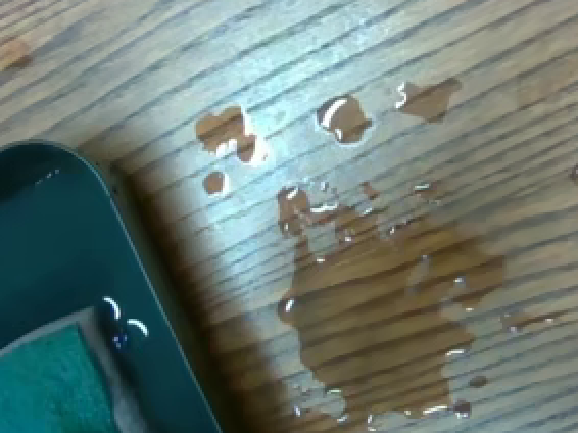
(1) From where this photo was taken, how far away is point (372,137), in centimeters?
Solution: ~23 cm
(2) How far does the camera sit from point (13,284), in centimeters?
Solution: ~25 cm
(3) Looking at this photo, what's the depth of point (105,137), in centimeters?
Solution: ~25 cm
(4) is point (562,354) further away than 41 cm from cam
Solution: No
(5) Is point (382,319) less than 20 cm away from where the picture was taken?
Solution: No
